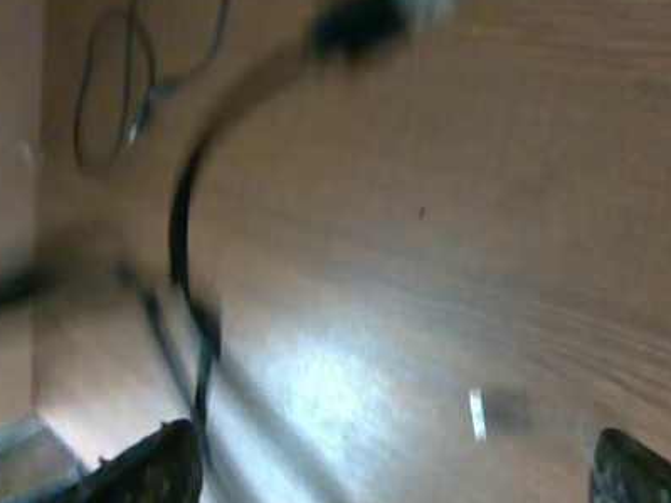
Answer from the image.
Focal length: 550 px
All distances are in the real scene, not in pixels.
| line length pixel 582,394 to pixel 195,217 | 382 millimeters |
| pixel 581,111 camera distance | 288 millimeters |
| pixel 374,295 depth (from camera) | 397 millimeters |
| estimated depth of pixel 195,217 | 539 millimeters |
